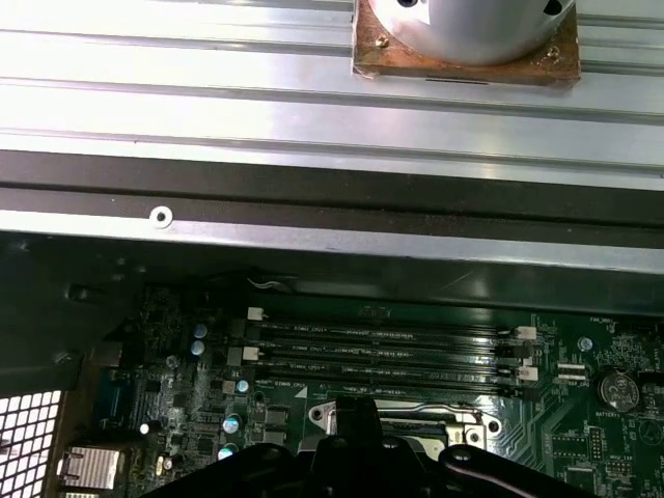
[request] How far is the spot at pixel x=601, y=346 to the spot at pixel x=607, y=396 (millimetres)?
[reply] 28 mm
[request] How far is the spot at pixel x=411, y=435 to the spot at pixel x=365, y=107 (millimetres)?
[reply] 210 mm
[request] How far is the spot at pixel x=71, y=55 to the spot at pixel x=101, y=420 (millimetres)?
[reply] 255 mm
[request] Judging by depth only, is the spot at pixel x=101, y=420 nearer to the viewer than the spot at pixel x=71, y=55? Return a boolean.
[reply] True
[request] How much farther from the viewer is the spot at pixel x=365, y=107 than the spot at pixel x=411, y=435 (millimetres)?
[reply] 73 mm
[request] Verify: the spot at pixel x=607, y=396 has smaller depth from the camera than the spot at pixel x=536, y=118. Return a boolean.
[reply] True
[request] does the spot at pixel x=601, y=346 exceed 100 mm in distance from the camera
Return a boolean.
[reply] True
